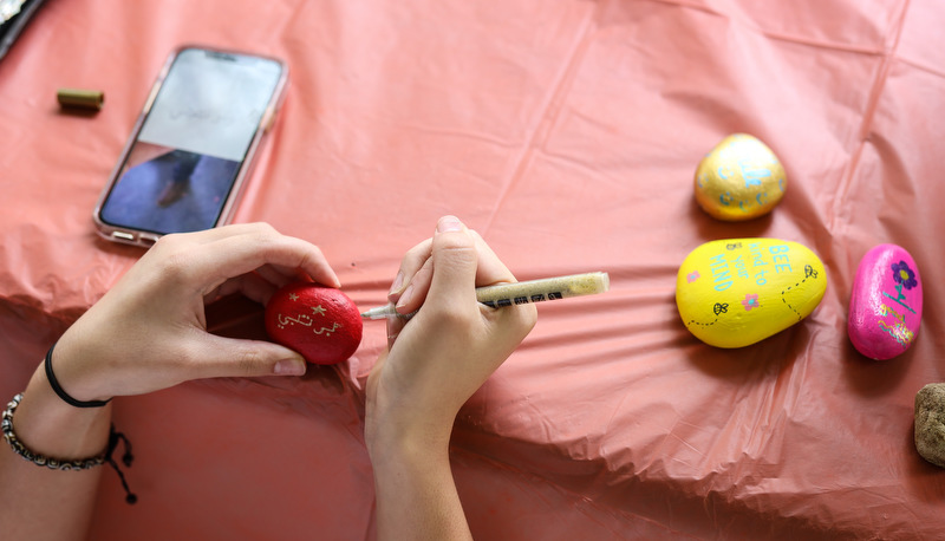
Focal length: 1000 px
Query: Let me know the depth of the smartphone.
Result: 0.647 m
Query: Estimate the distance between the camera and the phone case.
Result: 0.637 m
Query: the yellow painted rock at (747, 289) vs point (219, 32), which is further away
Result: point (219, 32)
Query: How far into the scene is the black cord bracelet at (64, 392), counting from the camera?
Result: 0.560 m
